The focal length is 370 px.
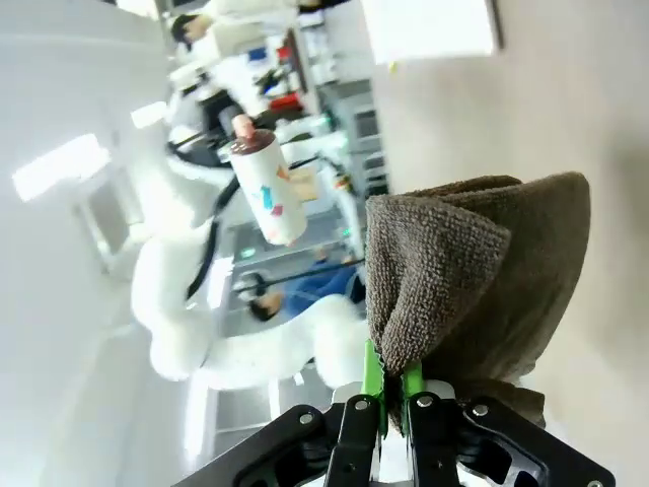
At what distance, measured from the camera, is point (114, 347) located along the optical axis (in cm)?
214.3

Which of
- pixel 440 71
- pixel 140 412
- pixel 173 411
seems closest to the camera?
pixel 440 71

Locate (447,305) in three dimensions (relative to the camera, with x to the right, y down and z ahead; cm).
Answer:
(3.6, 1.4, 9.8)

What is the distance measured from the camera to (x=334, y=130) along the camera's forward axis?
82.83 inches

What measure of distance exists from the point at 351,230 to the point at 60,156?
6.645 ft

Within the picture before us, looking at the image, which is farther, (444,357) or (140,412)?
(140,412)

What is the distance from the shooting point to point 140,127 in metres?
3.346

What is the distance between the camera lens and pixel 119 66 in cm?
301.8

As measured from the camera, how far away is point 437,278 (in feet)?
0.313

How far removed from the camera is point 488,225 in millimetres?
89

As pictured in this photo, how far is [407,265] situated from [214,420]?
132.70 inches

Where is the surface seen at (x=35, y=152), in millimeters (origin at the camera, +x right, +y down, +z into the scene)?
(-1726, -621, 1730)

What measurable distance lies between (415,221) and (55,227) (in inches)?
93.73

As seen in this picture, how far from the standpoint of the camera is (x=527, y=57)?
0.224m

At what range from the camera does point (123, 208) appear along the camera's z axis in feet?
9.002

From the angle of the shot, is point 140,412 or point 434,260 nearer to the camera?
point 434,260

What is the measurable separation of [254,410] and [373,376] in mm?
3265

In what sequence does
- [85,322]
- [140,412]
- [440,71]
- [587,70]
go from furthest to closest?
1. [140,412]
2. [85,322]
3. [440,71]
4. [587,70]

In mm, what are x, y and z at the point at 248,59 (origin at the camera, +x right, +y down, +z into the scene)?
(-987, -2747, 4666)

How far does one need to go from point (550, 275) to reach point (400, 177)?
24.37 inches

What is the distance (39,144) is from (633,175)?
259.6 centimetres

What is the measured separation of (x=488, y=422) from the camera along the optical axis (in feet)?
0.265
